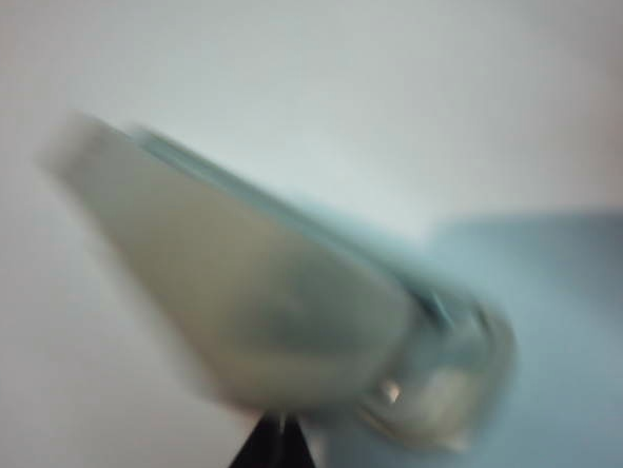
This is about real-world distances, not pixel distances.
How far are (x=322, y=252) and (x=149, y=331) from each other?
0.067 metres

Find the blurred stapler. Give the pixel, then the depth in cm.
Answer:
(266,308), 14.2 cm

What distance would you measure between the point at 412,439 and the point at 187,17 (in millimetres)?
185

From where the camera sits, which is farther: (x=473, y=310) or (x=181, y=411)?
(x=181, y=411)

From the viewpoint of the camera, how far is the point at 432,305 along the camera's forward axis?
12.1cm

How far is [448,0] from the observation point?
0.150 m

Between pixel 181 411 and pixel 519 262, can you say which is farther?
pixel 181 411

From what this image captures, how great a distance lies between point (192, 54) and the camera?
0.648 feet

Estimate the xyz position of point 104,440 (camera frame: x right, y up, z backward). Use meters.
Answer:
(-0.067, -0.067, -0.158)

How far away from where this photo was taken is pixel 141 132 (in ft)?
0.643

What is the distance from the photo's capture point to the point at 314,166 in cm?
15.3

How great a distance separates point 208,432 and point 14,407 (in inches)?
3.54

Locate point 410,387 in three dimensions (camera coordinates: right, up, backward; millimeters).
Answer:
(24, -38, -117)

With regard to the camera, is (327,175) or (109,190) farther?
(109,190)

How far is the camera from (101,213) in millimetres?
191

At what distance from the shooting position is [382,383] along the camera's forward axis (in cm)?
12.0

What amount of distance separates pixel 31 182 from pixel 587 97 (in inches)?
8.65

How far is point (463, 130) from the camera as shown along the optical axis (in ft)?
0.440
